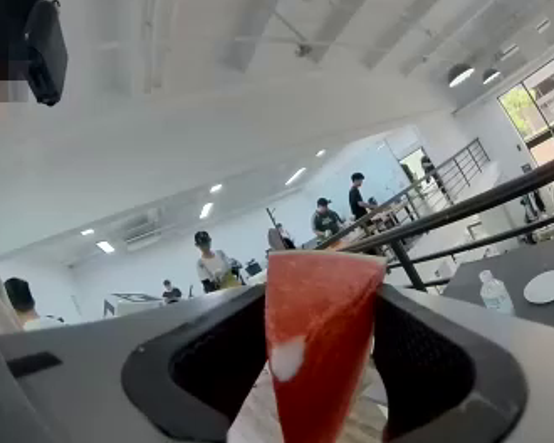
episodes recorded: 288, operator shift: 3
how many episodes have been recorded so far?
288 episodes
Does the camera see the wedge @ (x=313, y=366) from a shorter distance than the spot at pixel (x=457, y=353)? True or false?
False.
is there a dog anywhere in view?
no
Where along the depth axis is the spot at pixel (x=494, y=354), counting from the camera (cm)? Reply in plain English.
Somewhere near 5.2 cm.
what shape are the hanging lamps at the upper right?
dome-shaped
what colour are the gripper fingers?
black
